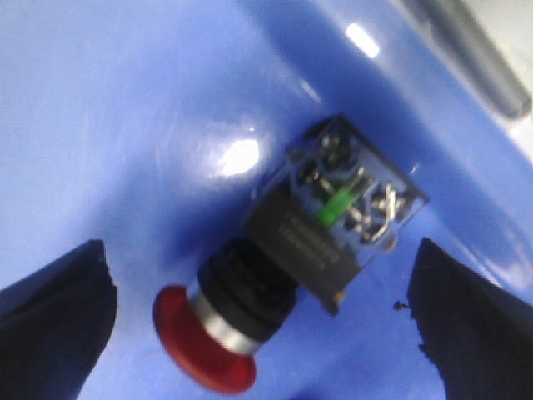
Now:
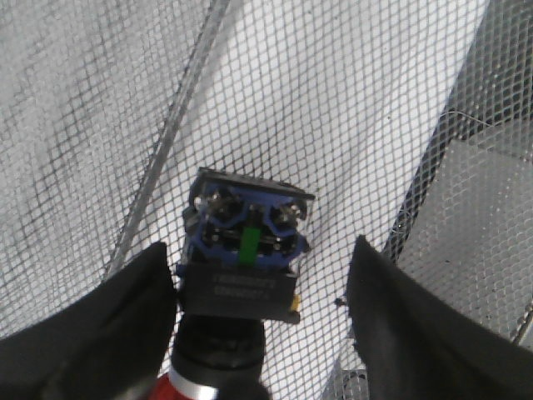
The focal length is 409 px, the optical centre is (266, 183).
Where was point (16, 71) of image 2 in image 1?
out of view
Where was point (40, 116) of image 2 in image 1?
out of view
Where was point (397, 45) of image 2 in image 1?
out of view
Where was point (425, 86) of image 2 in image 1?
out of view
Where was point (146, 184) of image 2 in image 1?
out of view
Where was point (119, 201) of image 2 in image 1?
out of view
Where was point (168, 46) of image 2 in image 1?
out of view
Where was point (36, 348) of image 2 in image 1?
on the gripper
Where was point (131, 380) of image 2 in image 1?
on the gripper
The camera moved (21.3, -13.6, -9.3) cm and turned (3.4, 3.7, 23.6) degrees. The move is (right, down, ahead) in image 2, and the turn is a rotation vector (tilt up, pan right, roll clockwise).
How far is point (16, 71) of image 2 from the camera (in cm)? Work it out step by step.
Match in image 1: out of view, so can't triangulate
Depth ≈ 20.2 cm
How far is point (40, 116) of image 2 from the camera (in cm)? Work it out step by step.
Match in image 1: out of view, so can't triangulate
Depth ≈ 20.5 cm
